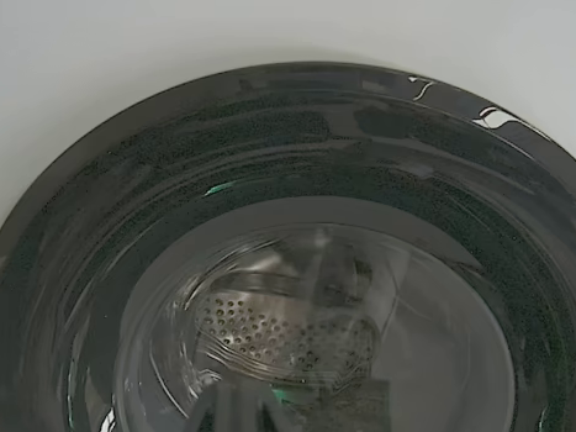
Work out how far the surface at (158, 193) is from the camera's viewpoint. 33.0cm
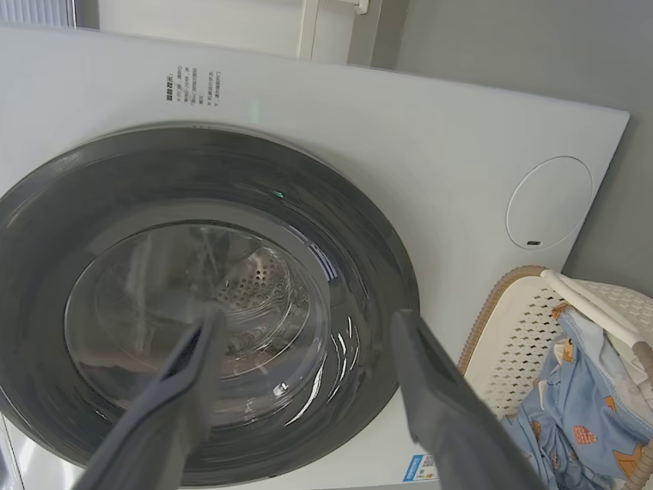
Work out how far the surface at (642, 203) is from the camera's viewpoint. 44.4cm
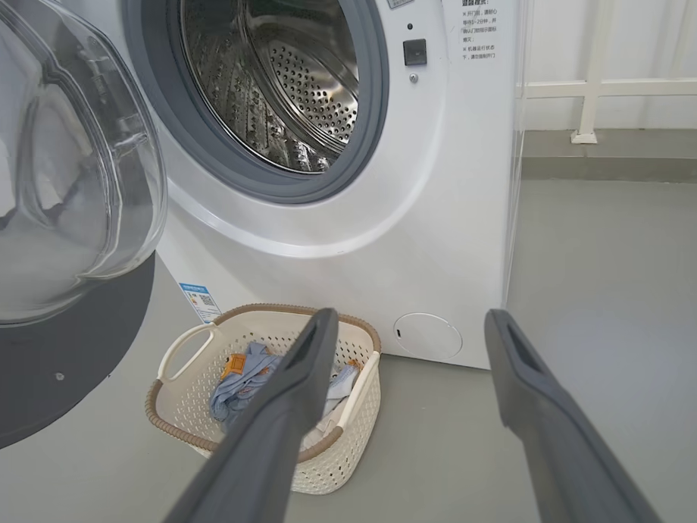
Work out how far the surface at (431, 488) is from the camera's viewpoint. 42.6cm
